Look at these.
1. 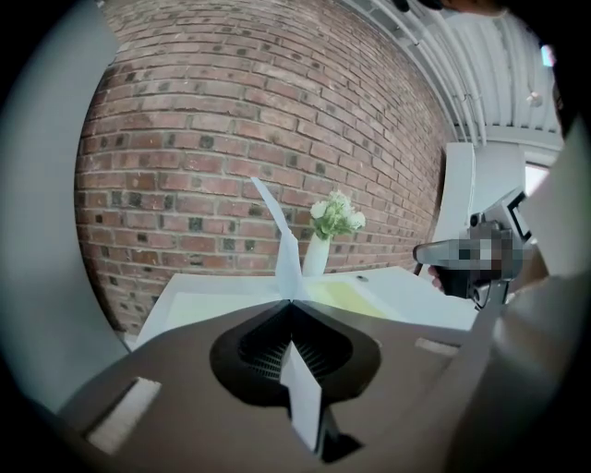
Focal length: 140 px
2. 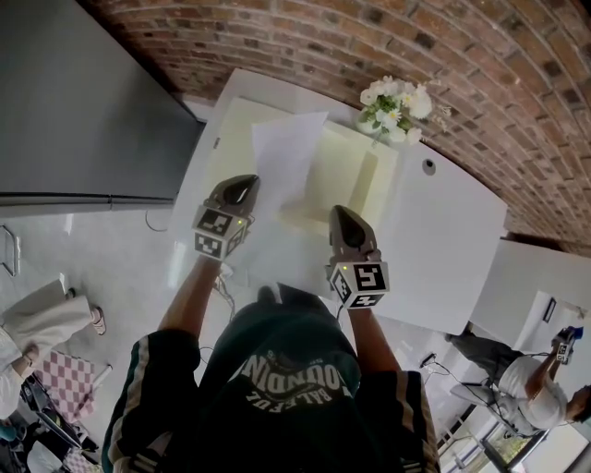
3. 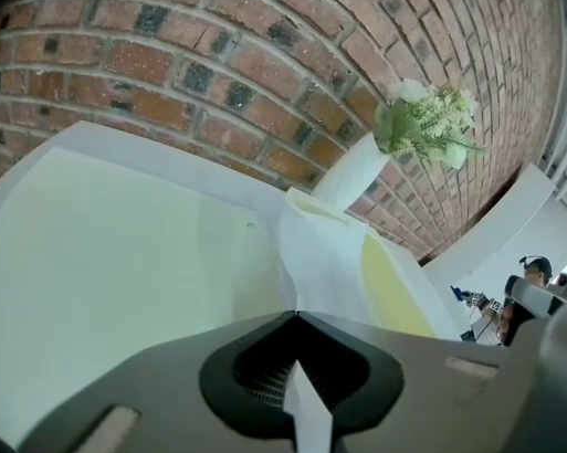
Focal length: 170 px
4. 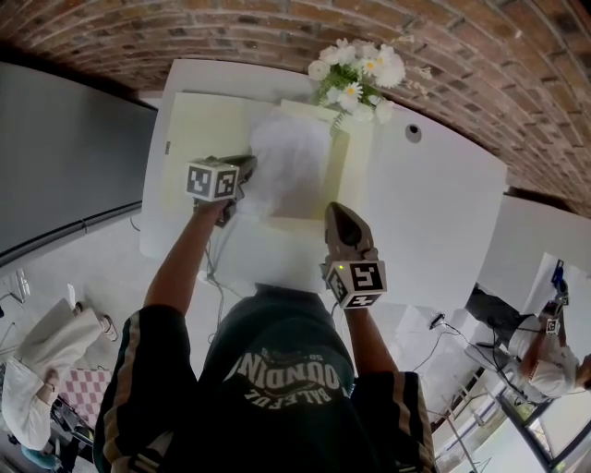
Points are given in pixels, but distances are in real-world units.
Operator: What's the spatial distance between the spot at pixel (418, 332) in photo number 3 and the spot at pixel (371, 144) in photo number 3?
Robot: 29.8cm or so.
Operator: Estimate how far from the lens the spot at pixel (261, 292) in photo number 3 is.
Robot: The spot at pixel (261, 292) in photo number 3 sits about 15.8cm away.
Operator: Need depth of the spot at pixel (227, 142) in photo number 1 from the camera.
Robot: That's 32.8cm.
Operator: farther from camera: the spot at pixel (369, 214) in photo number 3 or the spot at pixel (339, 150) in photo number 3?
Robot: I think the spot at pixel (369, 214) in photo number 3.
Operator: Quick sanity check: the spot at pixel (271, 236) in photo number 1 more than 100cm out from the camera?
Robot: no
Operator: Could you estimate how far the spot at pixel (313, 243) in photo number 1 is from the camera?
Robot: Roughly 44.5cm from the viewpoint.
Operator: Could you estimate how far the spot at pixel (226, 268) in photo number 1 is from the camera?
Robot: Roughly 43.0cm.
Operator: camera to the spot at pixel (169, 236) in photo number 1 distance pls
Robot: Looks like 33.4cm.
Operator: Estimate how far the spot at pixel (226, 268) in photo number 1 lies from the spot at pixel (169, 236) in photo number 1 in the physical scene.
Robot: Straight line: 20.5cm.
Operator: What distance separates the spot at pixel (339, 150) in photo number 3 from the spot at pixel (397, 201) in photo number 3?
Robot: roughly 31.2cm
